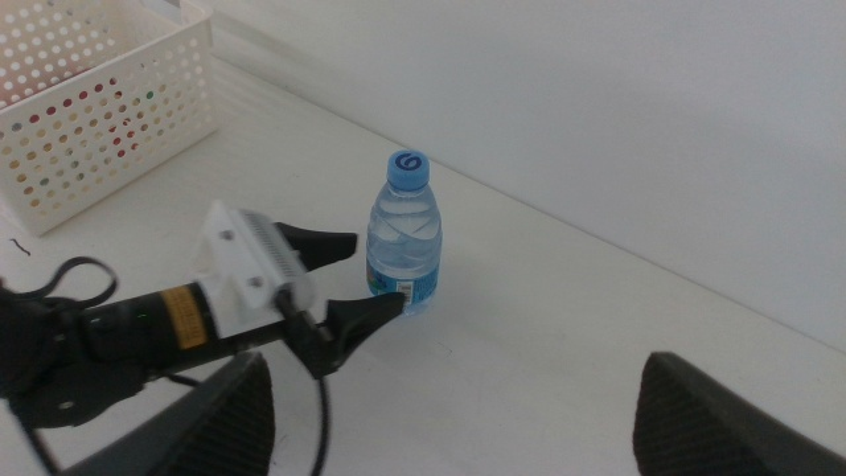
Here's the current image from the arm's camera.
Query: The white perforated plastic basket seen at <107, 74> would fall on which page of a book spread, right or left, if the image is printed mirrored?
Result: Right.
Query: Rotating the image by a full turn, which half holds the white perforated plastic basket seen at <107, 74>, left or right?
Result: Left.
